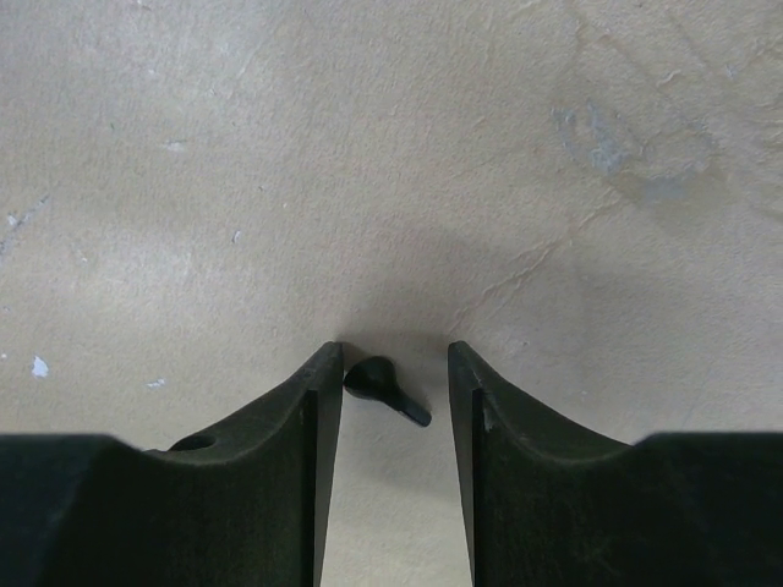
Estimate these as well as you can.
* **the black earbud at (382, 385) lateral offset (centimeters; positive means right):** -0.4
